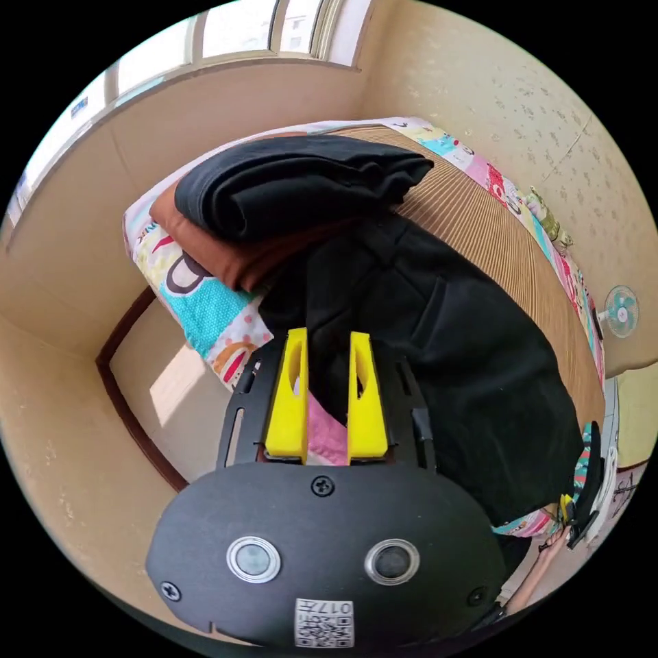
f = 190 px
depth reading for the spot at (218, 251): 18.1 centimeters
sensor-to-spot at (476, 222) distance: 40.2 centimeters
z offset the spot at (442, 218) from the spot at (228, 375): 15.6 centimeters
the spot at (442, 218) → the spot at (219, 295) length: 48.8 centimeters
the spot at (206, 200) distance from viewpoint: 13.2 centimeters
farther object (the spot at (331, 187) | the spot at (219, 295)): The spot at (219, 295)
